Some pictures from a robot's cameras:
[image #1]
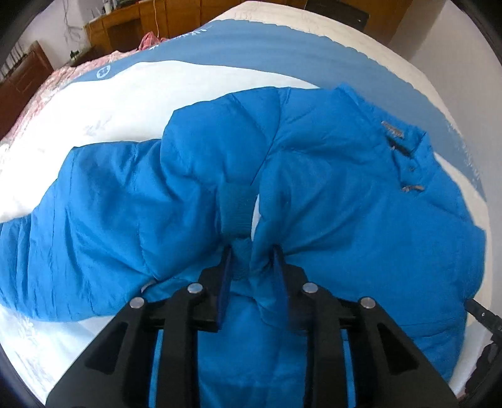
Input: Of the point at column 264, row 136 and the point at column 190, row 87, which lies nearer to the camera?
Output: Looks like the point at column 264, row 136.
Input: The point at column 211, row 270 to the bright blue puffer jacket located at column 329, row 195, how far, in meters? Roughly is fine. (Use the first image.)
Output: Around 0.10 m, point to point.
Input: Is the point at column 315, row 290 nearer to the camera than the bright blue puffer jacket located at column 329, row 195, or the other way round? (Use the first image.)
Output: The point at column 315, row 290, I think.
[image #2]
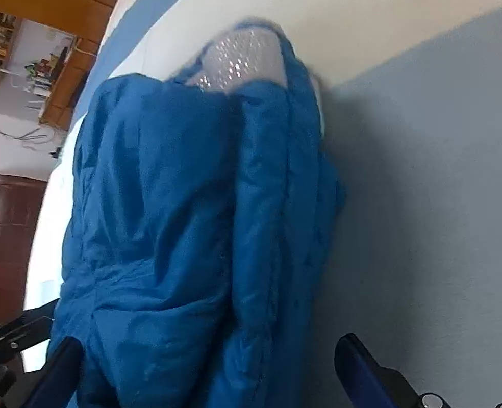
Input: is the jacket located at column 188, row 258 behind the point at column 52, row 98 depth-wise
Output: no
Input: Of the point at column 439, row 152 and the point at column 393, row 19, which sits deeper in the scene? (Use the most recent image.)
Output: The point at column 393, row 19 is further away.
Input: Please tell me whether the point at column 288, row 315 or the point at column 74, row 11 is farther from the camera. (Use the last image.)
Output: The point at column 74, row 11 is the more distant one.
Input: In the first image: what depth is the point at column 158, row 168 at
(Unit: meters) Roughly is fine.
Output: The camera is 0.13 m from the point at column 158, row 168.
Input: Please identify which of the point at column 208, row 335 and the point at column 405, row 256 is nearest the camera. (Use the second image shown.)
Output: The point at column 208, row 335, it seems.
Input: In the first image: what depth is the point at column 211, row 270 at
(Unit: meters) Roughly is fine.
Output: Its depth is about 0.09 m.
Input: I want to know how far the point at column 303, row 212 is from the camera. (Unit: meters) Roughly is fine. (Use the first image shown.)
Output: Maybe 0.13 m.
